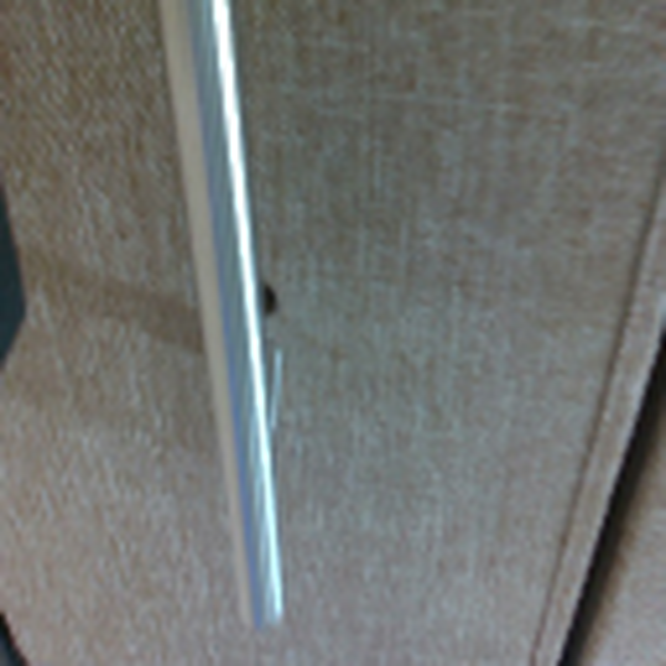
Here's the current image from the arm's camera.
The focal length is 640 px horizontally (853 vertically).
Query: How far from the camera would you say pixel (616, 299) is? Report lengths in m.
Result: From the viewpoint of this photo, pixel (616, 299) is 0.152 meters away.
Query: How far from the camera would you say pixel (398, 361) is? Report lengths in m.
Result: From the viewpoint of this photo, pixel (398, 361) is 0.164 meters away.
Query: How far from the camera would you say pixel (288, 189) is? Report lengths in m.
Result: From the viewpoint of this photo, pixel (288, 189) is 0.144 meters away.
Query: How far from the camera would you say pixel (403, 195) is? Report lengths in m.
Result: From the viewpoint of this photo, pixel (403, 195) is 0.143 meters away.
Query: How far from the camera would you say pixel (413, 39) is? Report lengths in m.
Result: From the viewpoint of this photo, pixel (413, 39) is 0.129 meters away.
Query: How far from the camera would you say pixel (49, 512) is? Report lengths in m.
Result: From the viewpoint of this photo, pixel (49, 512) is 0.194 meters away.
